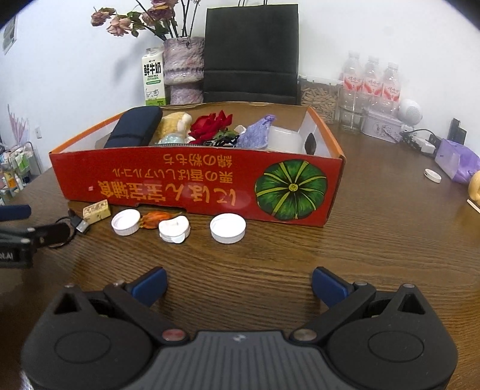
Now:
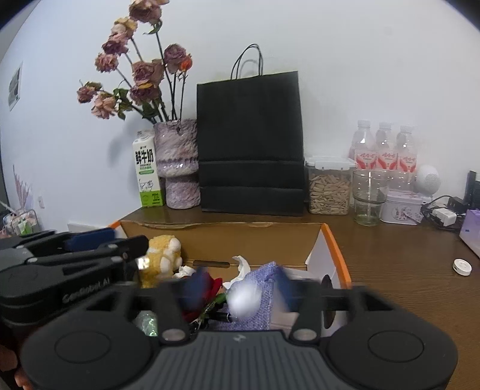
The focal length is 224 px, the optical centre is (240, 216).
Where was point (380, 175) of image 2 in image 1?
[365, 97]
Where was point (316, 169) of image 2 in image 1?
[307, 81]
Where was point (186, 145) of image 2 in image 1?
[194, 58]
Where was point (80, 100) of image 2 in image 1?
[93, 24]
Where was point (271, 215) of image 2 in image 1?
hidden
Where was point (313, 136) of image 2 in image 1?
[307, 59]
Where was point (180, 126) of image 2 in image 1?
[189, 41]
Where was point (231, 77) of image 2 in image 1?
[238, 4]
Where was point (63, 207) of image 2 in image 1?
[62, 131]
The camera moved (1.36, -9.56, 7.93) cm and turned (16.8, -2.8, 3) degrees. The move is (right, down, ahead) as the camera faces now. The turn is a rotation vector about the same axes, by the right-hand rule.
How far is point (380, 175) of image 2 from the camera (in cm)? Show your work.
Match in image 1: (365, 97)
Lens distortion: too large to triangulate
Depth ≈ 44.1 cm
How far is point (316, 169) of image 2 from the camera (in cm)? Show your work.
Match in image 1: (307, 81)
Lens distortion: too large to triangulate
Depth ≈ 45.3 cm
